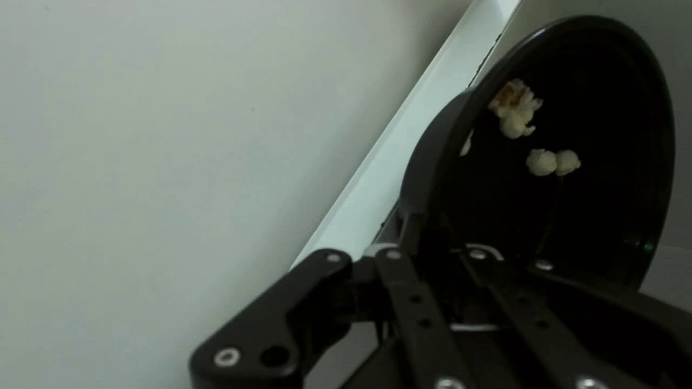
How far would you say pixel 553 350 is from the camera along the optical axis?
7.7 centimetres

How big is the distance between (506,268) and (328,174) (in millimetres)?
139

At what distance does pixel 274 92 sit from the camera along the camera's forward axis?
8.03 inches

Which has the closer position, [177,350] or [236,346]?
[236,346]

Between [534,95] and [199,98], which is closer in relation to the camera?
[199,98]

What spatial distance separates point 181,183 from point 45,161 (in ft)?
0.163

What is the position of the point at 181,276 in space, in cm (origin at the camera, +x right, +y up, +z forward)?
(-7.8, -3.8, 18.6)

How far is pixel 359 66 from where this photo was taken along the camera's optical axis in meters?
0.243

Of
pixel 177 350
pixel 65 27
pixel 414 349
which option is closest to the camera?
pixel 414 349

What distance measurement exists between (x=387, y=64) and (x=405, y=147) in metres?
0.071

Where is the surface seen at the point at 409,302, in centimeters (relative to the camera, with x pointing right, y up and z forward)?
(1.5, -2.6, 9.6)

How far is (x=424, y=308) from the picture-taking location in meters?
0.093

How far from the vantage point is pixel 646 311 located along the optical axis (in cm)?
9.8

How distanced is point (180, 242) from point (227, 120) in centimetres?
6.1

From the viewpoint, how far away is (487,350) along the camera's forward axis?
0.290 ft

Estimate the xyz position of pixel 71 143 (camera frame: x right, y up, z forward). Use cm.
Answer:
(-10.3, 2.0, 14.7)

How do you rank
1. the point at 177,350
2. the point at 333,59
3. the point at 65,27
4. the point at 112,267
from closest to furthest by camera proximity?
the point at 65,27, the point at 112,267, the point at 177,350, the point at 333,59

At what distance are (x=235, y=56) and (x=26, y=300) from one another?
129mm

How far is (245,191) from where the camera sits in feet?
0.662

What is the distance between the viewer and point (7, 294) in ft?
0.466

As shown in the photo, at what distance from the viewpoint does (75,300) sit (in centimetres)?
15.7
